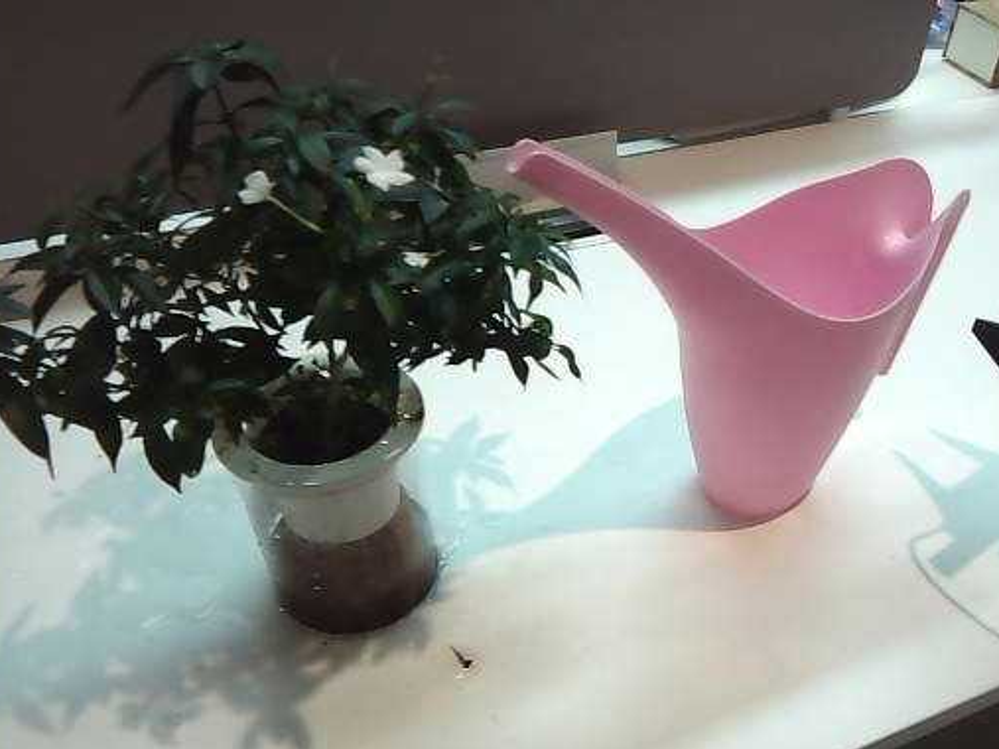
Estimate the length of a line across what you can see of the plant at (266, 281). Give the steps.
True size ≈ 20.1 cm
Edge pixels: (223, 44), (300, 460)
Size in the image = √((300 − 223)² + (460 − 44)²) = 423 px
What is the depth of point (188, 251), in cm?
37.6
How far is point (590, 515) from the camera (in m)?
0.632
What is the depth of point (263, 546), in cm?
53.5
